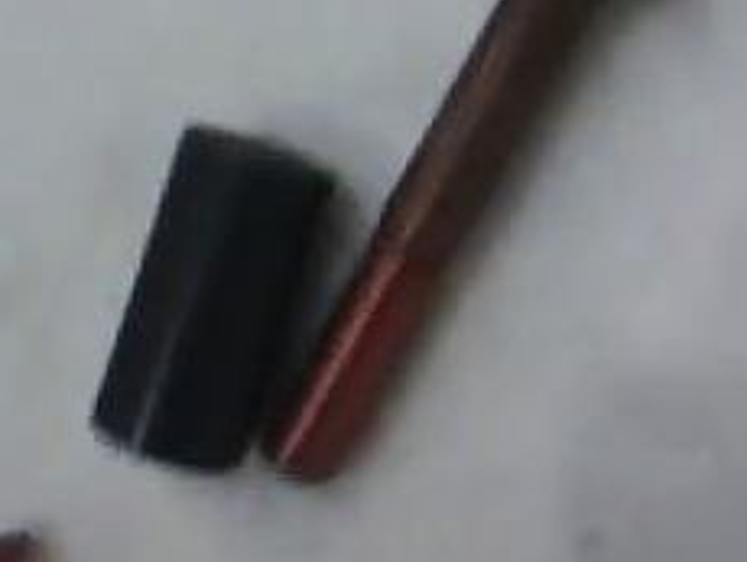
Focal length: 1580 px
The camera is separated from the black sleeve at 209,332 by 16.7 cm.
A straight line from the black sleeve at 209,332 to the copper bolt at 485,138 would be 3.5 cm long.
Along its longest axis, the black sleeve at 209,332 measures 3.6 cm.
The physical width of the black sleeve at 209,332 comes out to 1.9 cm.
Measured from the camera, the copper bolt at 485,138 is 16.3 cm away.
